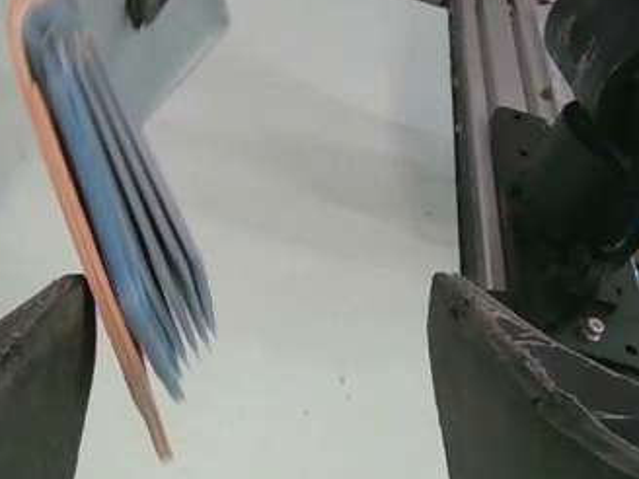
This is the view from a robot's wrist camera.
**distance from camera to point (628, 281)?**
450 millimeters

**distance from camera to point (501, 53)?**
614 millimeters

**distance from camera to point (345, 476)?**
323 millimeters

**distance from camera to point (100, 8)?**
190 millimeters

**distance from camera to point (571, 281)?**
431 millimeters

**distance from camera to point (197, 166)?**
428 millimeters

